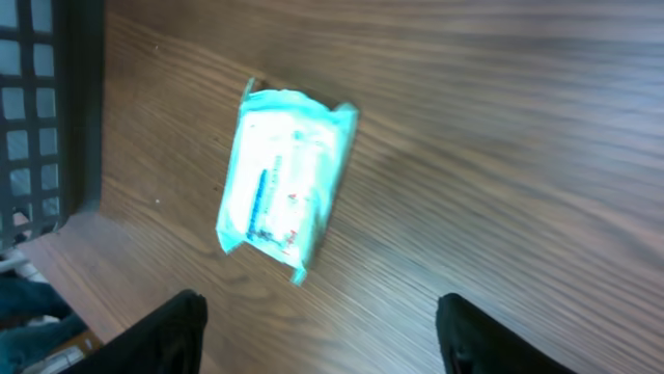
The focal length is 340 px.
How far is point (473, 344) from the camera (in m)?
0.073
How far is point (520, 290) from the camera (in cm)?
17.8
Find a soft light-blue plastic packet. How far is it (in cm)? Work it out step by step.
Position in the image: (294, 135)
Opposite edges: (263, 251), (303, 94)
Size in the image = sqrt((303 - 263)^2 + (251 - 94)^2) = 162 px
Real size: about 10.6 cm
Depth = focal length * real size / size in the image = 340 * 10.6 / 162 = 22.2 cm
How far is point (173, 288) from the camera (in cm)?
34.5
